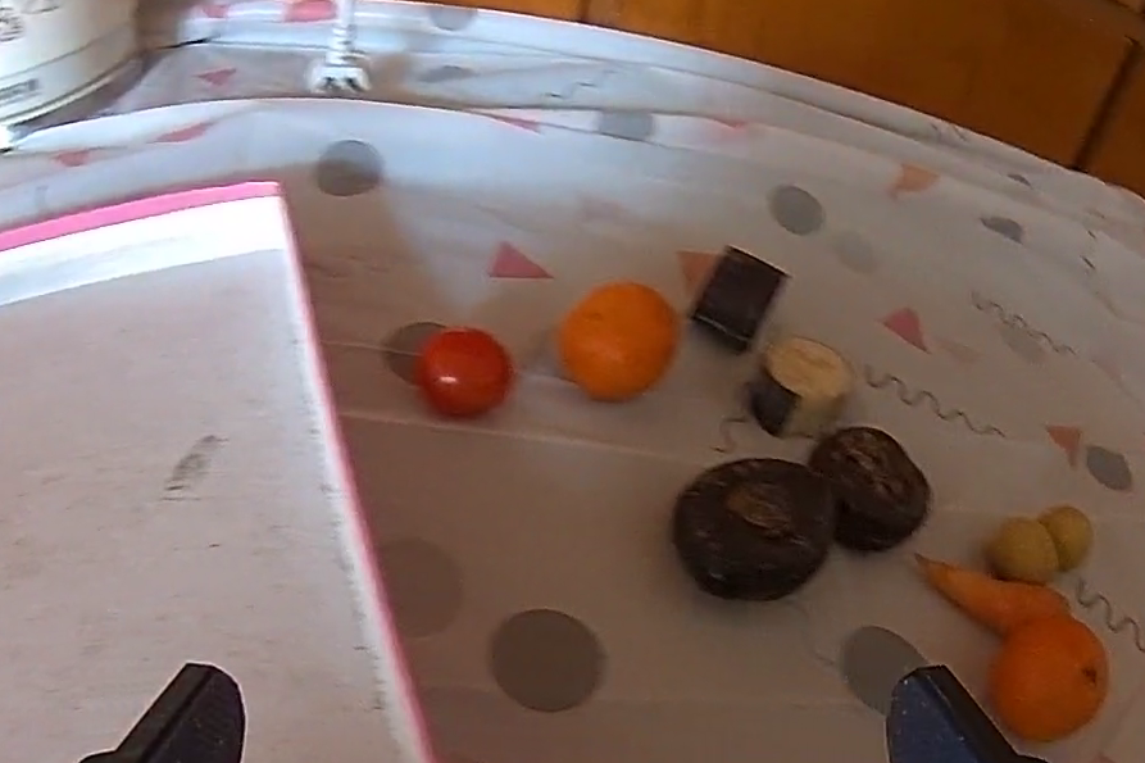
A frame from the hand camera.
Plotting raw top-origin pixel (x, y) centers on a standard y-up chart, which point sits nearer the chart's bottom, the white electric kettle at <12, 12> or the dark round fruit at <753, 527>? the white electric kettle
Which side edge of the image is the dark round fruit at <753, 527> not nearer to than the white electric kettle at <12, 12>, left or right? left
In standard image pixel coordinates, would the check x(the white electric kettle at <12, 12>) > x(the dark round fruit at <753, 527>) pass? no
